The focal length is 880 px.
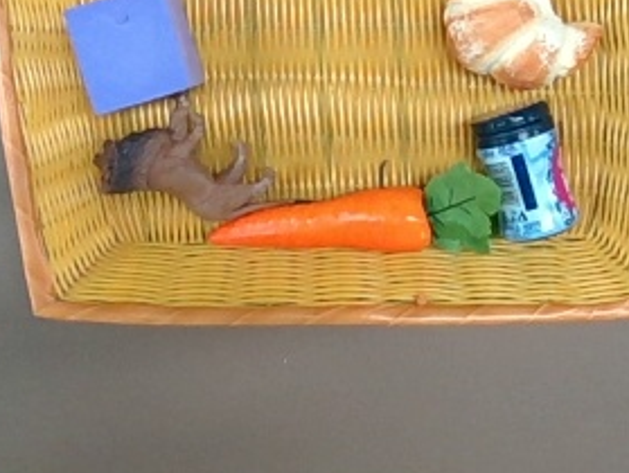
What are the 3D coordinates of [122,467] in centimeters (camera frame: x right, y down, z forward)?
(-13.3, 16.0, 61.1)

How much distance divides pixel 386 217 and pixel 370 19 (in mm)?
123

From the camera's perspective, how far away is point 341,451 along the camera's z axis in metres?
0.594

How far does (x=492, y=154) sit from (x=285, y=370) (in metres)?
0.200

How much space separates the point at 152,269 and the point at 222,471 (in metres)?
0.156

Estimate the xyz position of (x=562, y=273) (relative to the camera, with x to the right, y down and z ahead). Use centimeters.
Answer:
(15.1, 2.3, 52.9)

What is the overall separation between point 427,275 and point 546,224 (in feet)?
0.256

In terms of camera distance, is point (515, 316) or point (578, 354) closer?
point (515, 316)

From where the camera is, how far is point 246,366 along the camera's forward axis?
58.9cm

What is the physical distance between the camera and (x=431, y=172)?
0.550m

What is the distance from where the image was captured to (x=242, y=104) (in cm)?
55.3

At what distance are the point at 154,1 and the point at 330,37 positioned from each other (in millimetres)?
112

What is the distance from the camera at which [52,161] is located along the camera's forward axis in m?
0.532

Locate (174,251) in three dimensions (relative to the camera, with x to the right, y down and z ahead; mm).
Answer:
(-90, 9, 564)

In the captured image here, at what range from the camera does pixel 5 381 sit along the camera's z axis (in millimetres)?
607

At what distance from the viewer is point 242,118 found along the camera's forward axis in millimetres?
555

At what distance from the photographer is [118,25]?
491 millimetres

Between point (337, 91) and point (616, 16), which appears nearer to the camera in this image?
point (616, 16)

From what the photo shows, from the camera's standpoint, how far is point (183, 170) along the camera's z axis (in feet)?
1.778

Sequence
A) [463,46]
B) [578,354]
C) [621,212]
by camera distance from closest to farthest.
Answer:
1. [463,46]
2. [621,212]
3. [578,354]

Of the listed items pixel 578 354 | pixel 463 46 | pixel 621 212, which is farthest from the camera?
pixel 578 354

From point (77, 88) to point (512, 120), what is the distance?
10.52 inches

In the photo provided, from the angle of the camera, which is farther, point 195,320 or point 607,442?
point 607,442
